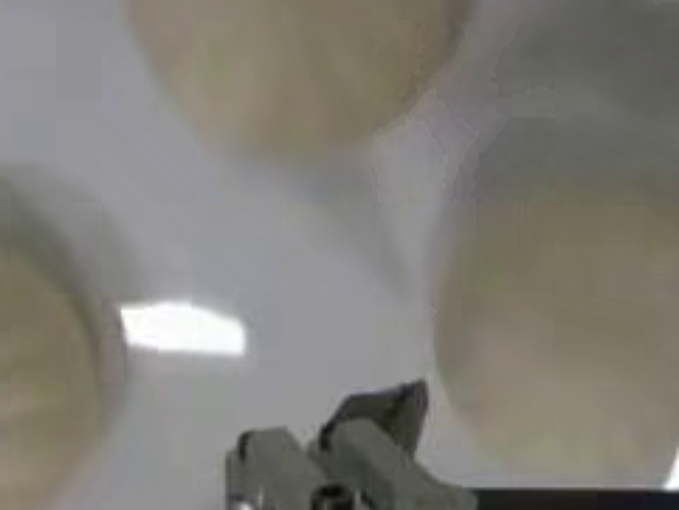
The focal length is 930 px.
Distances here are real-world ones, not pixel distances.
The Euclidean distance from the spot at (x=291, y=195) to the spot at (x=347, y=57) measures 1.6 in.
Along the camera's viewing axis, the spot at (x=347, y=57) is 9.9 in out.
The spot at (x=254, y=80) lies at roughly 10.1 in from the camera.
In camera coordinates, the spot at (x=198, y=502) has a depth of 10.9 in.
